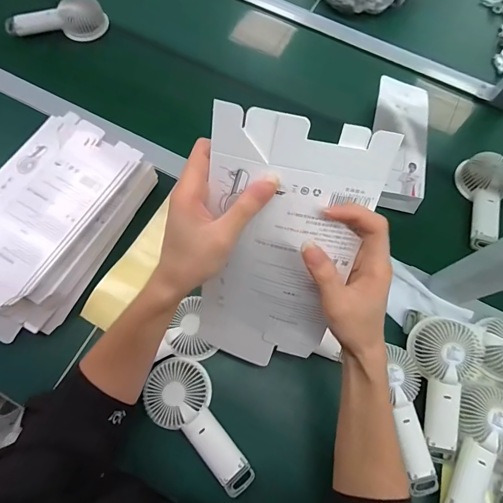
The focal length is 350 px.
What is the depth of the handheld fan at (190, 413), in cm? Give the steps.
Edges: (166, 358), (232, 498)
Actual size ≈ 20.1 cm
Size in the image = √((232 - 166)² + (498 - 358)²) = 155 px
Distance = focal length · actual size / size in the image = 350 · 20.1 / 155 = 45.4 cm
